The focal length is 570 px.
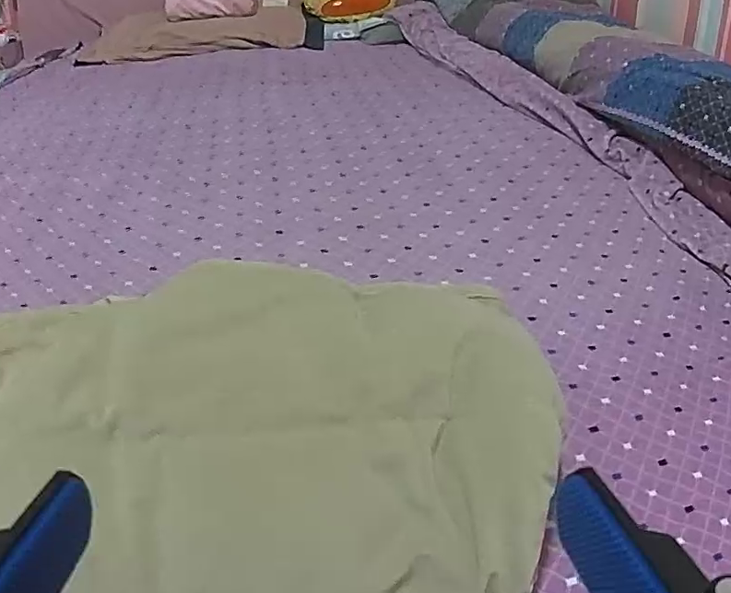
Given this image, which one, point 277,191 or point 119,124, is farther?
point 119,124

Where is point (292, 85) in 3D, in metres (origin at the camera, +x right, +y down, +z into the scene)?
(-0.158, -0.476, 1.208)

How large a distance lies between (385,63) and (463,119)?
432 millimetres

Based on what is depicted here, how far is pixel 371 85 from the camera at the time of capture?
3.969 ft

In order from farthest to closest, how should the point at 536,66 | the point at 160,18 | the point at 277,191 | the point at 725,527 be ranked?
the point at 160,18 > the point at 536,66 > the point at 277,191 > the point at 725,527

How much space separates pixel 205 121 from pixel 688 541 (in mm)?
1010

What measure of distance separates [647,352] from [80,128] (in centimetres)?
107.3

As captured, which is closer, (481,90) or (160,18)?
(481,90)

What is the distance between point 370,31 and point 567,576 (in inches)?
62.49

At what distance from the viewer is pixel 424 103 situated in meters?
1.110

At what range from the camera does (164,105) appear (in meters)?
1.103

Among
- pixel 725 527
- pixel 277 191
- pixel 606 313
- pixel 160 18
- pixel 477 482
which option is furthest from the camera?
pixel 160 18

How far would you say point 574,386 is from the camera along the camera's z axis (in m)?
0.493

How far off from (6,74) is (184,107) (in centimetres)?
104.2

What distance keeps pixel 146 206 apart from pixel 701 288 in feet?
2.438

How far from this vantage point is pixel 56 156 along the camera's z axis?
90.4 centimetres

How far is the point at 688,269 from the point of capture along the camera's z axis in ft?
2.142

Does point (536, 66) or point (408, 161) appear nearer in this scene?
point (408, 161)

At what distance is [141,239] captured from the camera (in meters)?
0.672

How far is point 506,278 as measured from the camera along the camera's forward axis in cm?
62.4

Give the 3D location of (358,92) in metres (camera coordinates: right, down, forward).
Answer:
(-0.011, -0.434, 1.158)

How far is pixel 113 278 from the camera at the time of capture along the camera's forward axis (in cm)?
60.3

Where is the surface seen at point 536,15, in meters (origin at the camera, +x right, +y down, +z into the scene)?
(0.420, -0.674, 1.207)
